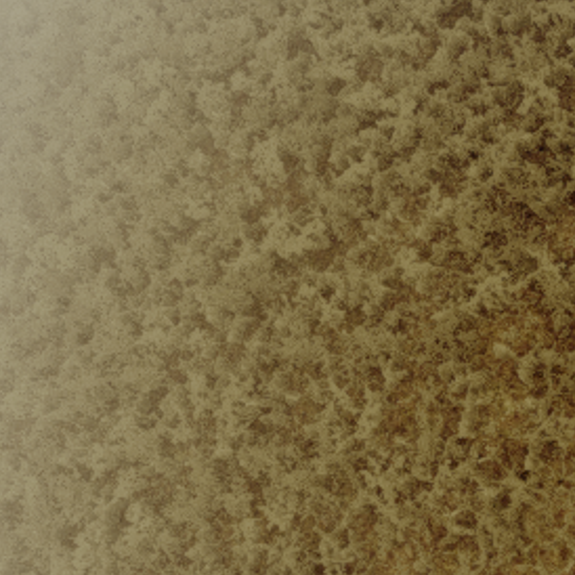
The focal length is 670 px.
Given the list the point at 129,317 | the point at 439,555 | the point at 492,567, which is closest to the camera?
the point at 492,567

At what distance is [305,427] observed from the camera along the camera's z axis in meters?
7.71

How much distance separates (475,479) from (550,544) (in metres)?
0.79

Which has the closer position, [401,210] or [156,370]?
[401,210]

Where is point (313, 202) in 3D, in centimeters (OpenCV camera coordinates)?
(32, -113, 870)

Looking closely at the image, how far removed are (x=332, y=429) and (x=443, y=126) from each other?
147 inches

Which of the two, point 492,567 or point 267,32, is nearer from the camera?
point 492,567

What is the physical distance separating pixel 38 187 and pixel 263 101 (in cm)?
458

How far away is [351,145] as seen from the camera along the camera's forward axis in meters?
8.66

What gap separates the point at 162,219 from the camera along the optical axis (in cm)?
1016

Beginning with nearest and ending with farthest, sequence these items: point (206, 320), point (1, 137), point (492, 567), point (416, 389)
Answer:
1. point (492, 567)
2. point (416, 389)
3. point (206, 320)
4. point (1, 137)

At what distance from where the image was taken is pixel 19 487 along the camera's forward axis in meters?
10.0

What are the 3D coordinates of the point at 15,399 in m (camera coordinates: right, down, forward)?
(-4.25, 1.72, 10.34)

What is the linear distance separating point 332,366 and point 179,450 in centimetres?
249

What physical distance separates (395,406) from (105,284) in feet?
16.6

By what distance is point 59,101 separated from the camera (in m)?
12.7

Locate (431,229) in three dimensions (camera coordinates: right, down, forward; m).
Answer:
(1.66, -0.71, 8.01)

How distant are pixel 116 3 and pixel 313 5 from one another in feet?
14.6

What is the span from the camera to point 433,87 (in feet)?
28.2

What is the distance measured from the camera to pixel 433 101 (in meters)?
7.71

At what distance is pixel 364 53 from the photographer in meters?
9.18

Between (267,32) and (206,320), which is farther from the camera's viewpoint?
(267,32)

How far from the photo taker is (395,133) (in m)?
8.11
